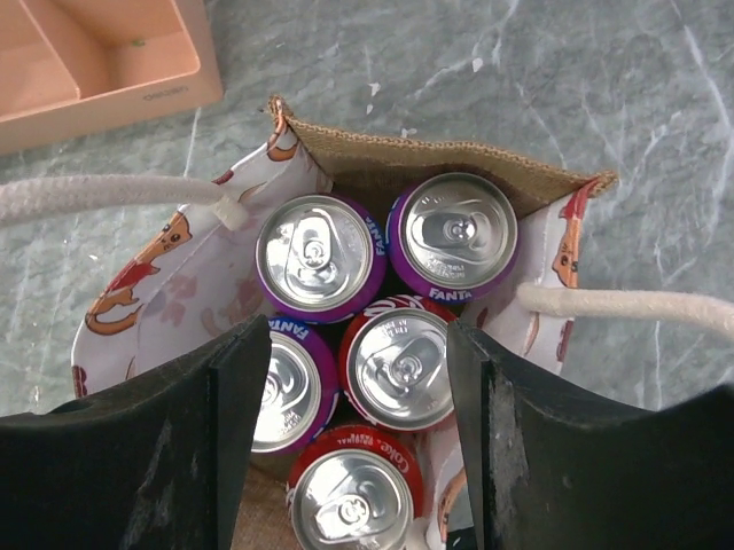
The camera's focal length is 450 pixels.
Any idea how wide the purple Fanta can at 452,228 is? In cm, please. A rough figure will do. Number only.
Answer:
6
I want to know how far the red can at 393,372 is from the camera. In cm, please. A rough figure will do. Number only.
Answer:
20
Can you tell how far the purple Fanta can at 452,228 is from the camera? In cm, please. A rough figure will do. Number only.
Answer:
21
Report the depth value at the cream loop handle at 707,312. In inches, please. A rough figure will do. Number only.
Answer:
5
